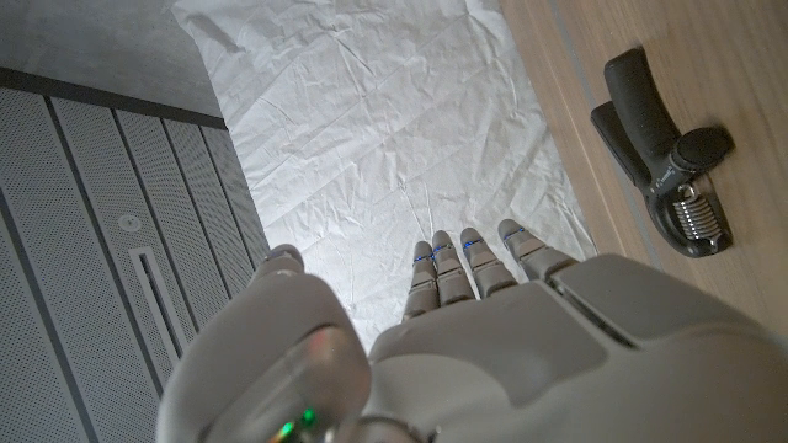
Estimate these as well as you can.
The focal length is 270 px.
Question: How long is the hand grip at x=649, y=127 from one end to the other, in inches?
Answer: Around 3.0 inches.

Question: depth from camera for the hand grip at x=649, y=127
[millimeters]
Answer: Around 206 millimeters.

